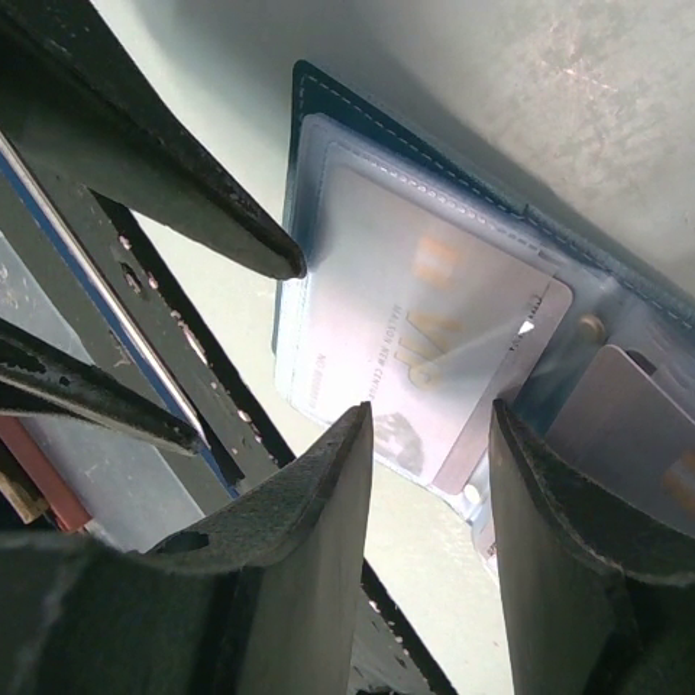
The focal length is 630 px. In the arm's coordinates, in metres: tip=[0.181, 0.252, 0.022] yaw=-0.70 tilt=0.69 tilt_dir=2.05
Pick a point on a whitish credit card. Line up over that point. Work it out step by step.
Whitish credit card: pixel (411, 297)
Where the gripper would land: (441, 408)
Gap right in the image: about -0.006 m
Gap up in the image: about 0.030 m
Image right, in the arm's axes = (cos(yaw), sin(yaw)) = (cos(-0.70), sin(-0.70)) = (0.765, -0.644)
Image up, in the arm's axes = (-sin(yaw), cos(yaw)) = (0.644, 0.765)
Move = gap right * image right + gap up * image up = -0.006 * (0.765, -0.644) + 0.030 * (0.644, 0.765) = (0.015, 0.027) m
New position = tip + move = (0.181, 0.252) + (0.015, 0.027) = (0.196, 0.279) m
Length of the move = sqrt(0.015^2 + 0.027^2) = 0.031 m
Already lined up (within 0.02 m)? 0.031 >= 0.02, so no
